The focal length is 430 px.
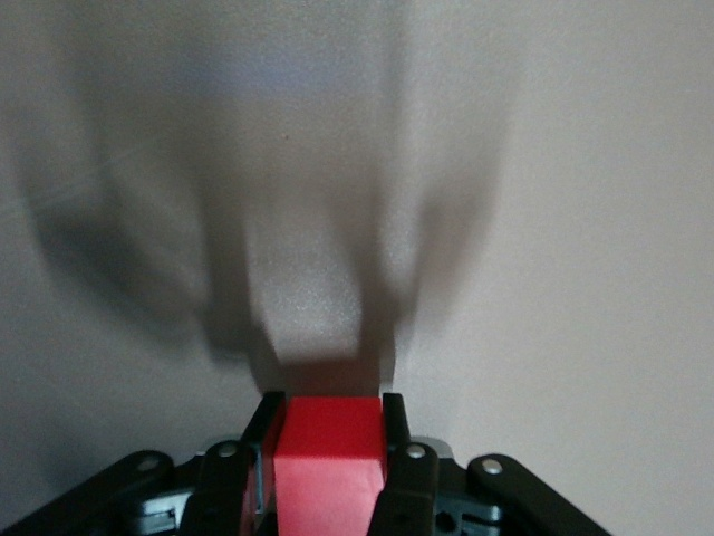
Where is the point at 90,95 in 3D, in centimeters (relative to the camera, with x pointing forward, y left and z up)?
(12.2, 7.7, 5.0)

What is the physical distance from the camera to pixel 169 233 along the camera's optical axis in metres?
0.140

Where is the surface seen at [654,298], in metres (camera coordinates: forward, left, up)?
(0.161, -0.110, -0.010)

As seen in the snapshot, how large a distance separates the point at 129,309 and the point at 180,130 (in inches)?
2.59

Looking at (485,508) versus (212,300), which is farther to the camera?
(212,300)

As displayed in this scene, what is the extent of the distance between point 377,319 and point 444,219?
4.3cm

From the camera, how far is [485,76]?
126 millimetres

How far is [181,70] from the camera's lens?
0.121 meters

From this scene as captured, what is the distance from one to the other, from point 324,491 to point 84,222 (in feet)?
0.368

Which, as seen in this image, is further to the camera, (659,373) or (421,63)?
(659,373)

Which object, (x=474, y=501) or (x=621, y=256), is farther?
(x=621, y=256)

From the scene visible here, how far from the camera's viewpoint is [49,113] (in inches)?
4.85

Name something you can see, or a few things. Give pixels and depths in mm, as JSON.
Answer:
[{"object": "red cube", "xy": [326, 451], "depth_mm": 125}]

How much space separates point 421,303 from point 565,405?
8.1 cm

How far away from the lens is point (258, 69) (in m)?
0.122

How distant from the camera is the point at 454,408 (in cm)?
17.7

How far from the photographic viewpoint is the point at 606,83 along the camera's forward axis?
128 millimetres

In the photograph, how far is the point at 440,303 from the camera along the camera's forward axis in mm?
156
